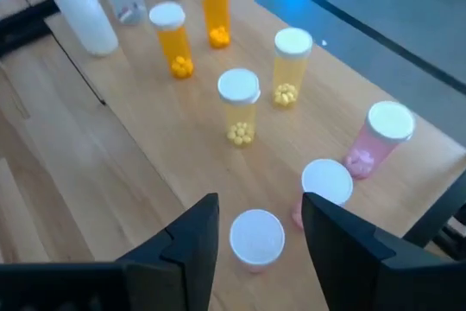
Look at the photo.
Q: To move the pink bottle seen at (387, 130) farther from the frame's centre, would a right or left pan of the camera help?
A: left
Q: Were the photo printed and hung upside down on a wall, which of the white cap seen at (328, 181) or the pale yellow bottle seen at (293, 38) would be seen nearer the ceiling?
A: the white cap
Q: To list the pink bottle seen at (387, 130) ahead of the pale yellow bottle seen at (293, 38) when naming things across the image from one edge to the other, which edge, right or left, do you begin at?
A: right
